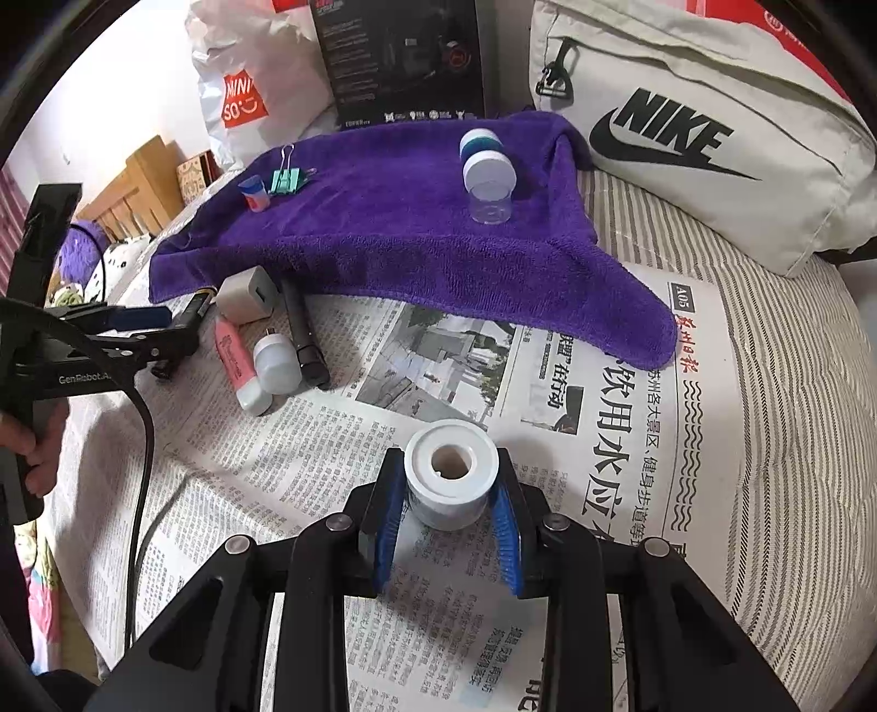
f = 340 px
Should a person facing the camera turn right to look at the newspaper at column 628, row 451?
No
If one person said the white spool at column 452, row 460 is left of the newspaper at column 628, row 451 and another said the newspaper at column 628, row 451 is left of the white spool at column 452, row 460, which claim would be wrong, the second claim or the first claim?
The second claim
